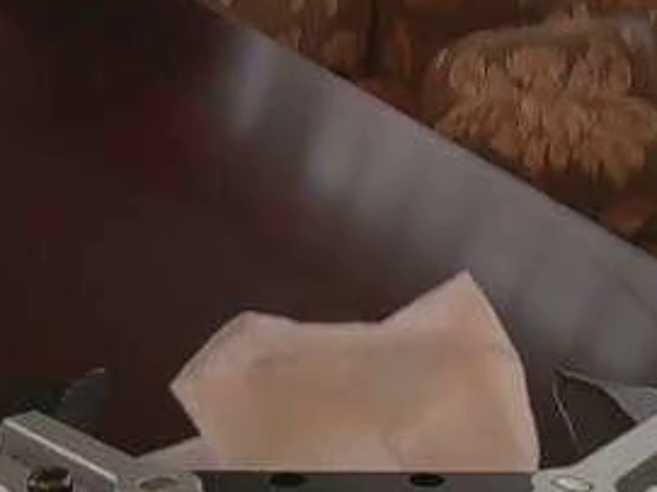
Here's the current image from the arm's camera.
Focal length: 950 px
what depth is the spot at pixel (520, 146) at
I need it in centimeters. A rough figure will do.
about 117 centimeters

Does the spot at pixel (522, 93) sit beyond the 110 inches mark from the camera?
no

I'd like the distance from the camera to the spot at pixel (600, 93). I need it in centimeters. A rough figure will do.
about 122 centimeters

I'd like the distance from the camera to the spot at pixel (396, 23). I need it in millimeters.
about 1456 millimeters

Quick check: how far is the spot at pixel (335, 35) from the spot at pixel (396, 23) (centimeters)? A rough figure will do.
about 10 centimeters

